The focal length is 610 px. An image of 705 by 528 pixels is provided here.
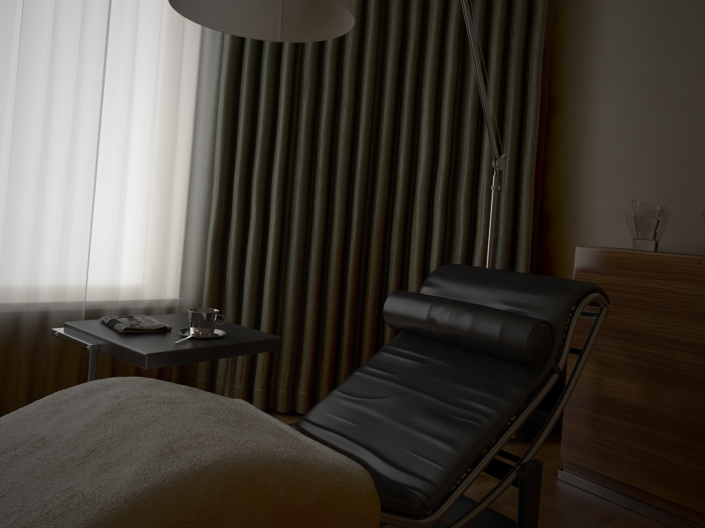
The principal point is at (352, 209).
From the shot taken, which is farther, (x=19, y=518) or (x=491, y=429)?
(x=491, y=429)

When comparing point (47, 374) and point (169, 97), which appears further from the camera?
point (169, 97)

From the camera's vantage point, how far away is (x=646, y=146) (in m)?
2.58

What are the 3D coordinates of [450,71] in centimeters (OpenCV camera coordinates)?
(45, -64, 281)

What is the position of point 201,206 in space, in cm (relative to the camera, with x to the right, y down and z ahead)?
(-73, -1, 295)

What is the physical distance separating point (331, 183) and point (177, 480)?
6.64 ft

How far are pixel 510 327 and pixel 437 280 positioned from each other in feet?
1.53

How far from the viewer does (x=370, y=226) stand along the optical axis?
2.90 meters

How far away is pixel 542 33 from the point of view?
2774mm

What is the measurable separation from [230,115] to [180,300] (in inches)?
35.7

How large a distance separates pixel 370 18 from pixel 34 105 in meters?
1.50

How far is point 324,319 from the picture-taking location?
9.32ft

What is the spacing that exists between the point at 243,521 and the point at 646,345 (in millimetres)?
1618

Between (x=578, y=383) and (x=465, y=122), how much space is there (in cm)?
122

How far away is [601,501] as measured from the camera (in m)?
2.16

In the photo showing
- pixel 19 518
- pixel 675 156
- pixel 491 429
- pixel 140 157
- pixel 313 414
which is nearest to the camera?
pixel 19 518

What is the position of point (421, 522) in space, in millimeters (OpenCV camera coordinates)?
(149, 683, 1326)

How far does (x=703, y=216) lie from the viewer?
6.87 ft

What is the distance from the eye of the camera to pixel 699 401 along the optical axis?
6.42 feet

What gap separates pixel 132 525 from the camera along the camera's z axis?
903mm

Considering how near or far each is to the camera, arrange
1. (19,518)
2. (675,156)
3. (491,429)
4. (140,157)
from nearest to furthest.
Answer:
(19,518) < (491,429) < (675,156) < (140,157)

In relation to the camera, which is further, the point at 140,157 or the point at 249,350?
the point at 140,157

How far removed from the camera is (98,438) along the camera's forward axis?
43.9 inches
